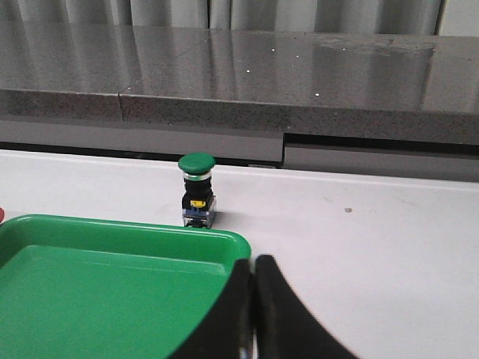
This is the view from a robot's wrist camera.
how far ahead along the gripper direction is the green cap
[1] 18.2 cm
[2] 27.8 cm
[2] 27.8 cm
Tell me whether the green cap is left or right of the end effector.
[1] right
[2] left
[2] left
